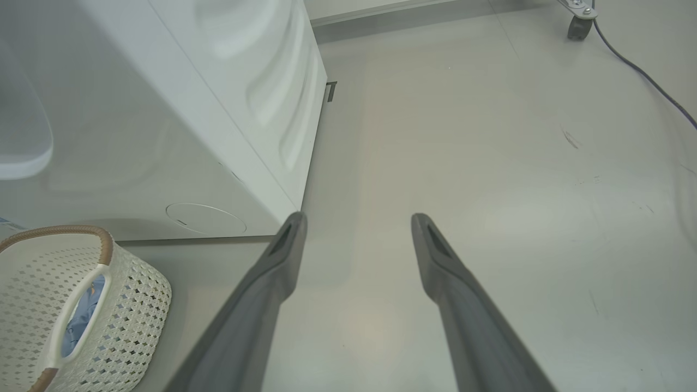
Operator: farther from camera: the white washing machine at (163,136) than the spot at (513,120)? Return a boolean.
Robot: False
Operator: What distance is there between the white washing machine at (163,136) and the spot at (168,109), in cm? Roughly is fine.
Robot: Straight line: 4 cm.
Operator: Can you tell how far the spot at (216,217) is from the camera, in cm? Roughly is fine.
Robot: The depth is 39 cm.
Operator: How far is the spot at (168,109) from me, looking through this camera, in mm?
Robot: Around 236 mm.
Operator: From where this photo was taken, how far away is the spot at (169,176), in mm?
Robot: The spot at (169,176) sits about 312 mm away.
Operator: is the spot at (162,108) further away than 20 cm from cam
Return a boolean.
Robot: True
